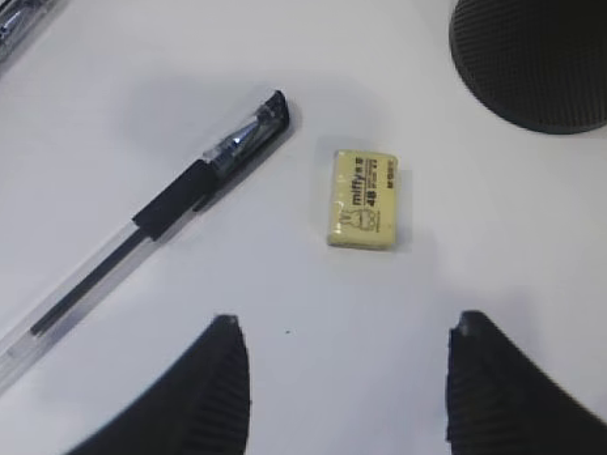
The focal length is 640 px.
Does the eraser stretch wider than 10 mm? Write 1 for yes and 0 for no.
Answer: 1
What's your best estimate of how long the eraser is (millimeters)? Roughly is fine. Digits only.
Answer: 34
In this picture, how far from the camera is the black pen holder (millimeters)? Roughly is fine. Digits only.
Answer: 188
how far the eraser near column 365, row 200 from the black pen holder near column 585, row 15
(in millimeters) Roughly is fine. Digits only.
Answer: 87
